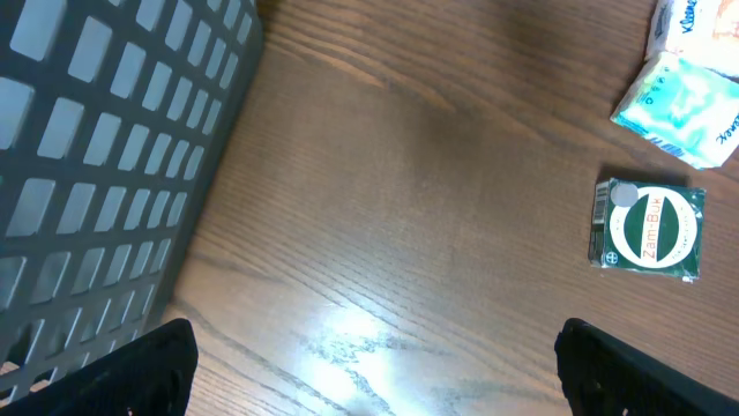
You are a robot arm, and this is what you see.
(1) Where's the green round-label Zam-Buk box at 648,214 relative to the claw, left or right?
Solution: Right, as far as I can tell.
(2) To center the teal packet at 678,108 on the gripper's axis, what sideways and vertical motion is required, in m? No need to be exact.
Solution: In the gripper's frame, pointing the fingers straight at the teal packet at 678,108 calls for a shift of 0.21 m to the right and 0.02 m up.
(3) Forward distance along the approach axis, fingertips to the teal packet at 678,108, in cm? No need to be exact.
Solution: 19 cm more.
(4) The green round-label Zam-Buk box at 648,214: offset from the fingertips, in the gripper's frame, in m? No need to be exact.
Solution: The gripper should go 0.19 m to the right, 0.04 m down and 0.16 m forward.
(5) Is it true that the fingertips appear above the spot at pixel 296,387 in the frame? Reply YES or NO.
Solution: YES.
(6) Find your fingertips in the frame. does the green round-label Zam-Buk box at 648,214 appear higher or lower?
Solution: The green round-label Zam-Buk box at 648,214 is higher in the frame.
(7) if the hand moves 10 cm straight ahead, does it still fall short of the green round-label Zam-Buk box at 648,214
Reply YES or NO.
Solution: YES.
